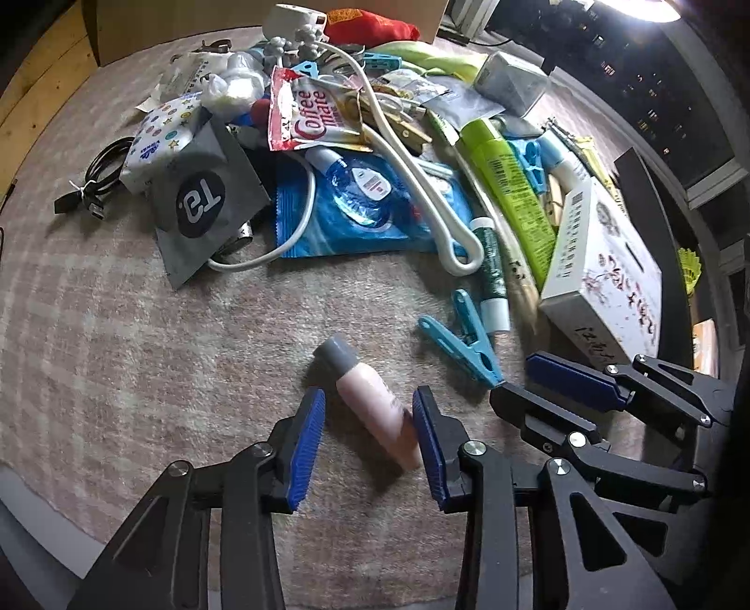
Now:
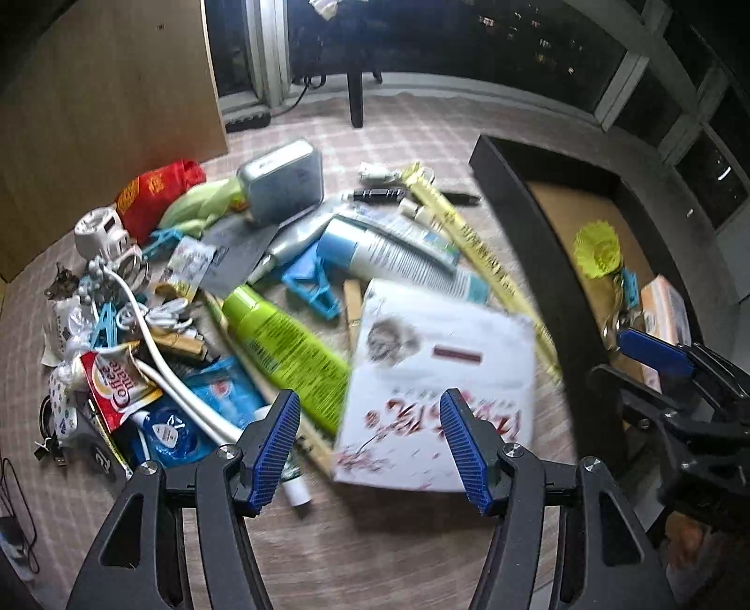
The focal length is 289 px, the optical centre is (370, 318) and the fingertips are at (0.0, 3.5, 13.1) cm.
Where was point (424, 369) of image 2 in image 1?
[623, 251]
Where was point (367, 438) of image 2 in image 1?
[599, 272]
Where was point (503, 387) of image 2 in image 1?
[651, 301]
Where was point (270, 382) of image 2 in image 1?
[496, 202]
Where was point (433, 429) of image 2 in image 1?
[626, 295]
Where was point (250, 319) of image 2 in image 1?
[496, 144]
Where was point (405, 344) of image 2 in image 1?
[614, 227]
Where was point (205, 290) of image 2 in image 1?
[429, 109]
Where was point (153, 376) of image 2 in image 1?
[369, 130]
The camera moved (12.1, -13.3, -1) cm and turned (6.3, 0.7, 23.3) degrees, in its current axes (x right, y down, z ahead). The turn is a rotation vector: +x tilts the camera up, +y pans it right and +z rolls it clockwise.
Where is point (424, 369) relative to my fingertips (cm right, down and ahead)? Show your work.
Match in image 1: (623, 251)
Lens distortion: too large to triangulate
Depth ~ 16.7 cm
Right of the camera = (x - centre x) * depth / focal length = (424 - 370) * 16.7 / 289 = 3.1 cm
Down from the camera = (y - centre y) * depth / focal length = (369 - 318) * 16.7 / 289 = 2.9 cm
From the fingertips = (right, down, depth) - fingertips = (3.1, 2.9, 16.7) - (0.0, 3.5, 13.1) = (3.1, -0.6, 3.6) cm
Between the fingers? no
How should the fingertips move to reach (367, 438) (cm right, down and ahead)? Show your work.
Match in image 1: (599, 272)
Lens distortion: too large to triangulate
Depth ~ 15.2 cm
Right of the camera ~ -0.2 cm
Down from the camera ~ 6.7 cm
From the fingertips = (right, down, depth) - fingertips = (-0.2, 6.7, 15.2) - (0.0, 3.5, 13.1) = (-0.2, 3.2, 2.1) cm
Between the fingers? no
